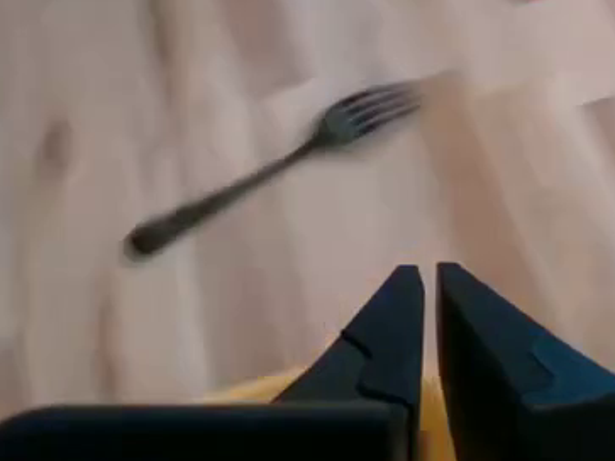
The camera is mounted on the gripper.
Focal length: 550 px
Query: Would you say the black fork at (273, 168) is less than 30cm from the gripper's fingertips? Write 1 for yes and 0 for no.
Result: 1
